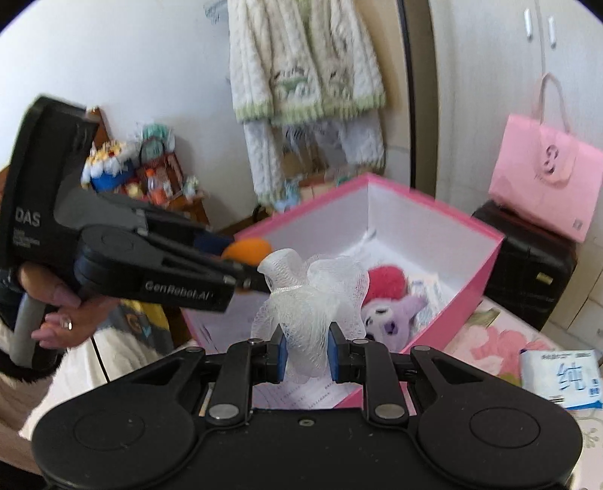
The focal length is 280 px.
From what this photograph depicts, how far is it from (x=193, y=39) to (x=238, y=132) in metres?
0.591

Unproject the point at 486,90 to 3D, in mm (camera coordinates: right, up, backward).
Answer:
(531, 513, -571)

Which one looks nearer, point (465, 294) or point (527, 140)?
point (465, 294)

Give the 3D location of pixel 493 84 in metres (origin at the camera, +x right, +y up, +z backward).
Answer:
(0.544, 0.522, -0.540)

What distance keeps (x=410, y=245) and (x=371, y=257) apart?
6.1cm

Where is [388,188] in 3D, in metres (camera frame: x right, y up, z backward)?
(0.108, 0.100, -0.343)

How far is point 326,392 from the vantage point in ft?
0.840

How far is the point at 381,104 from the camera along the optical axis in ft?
2.872

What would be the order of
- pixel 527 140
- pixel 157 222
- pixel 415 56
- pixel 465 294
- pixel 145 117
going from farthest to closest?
pixel 145 117
pixel 415 56
pixel 527 140
pixel 465 294
pixel 157 222

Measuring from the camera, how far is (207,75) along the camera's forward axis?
1.099 metres

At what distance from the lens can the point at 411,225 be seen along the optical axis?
13.35 inches

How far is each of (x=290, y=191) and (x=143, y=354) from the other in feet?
2.959

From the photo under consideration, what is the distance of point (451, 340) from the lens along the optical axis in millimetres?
278

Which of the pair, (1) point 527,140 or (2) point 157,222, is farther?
(1) point 527,140

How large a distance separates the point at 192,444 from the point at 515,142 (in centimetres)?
84.7

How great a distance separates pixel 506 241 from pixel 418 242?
0.460m

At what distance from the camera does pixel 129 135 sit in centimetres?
102.4

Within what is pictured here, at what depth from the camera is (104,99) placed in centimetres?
87.7

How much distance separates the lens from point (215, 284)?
0.427 feet

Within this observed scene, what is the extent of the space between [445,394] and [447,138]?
0.953 metres

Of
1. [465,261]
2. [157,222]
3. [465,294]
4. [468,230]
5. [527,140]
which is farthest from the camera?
[527,140]

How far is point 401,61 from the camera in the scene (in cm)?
80.0

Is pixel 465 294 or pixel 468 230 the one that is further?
pixel 468 230
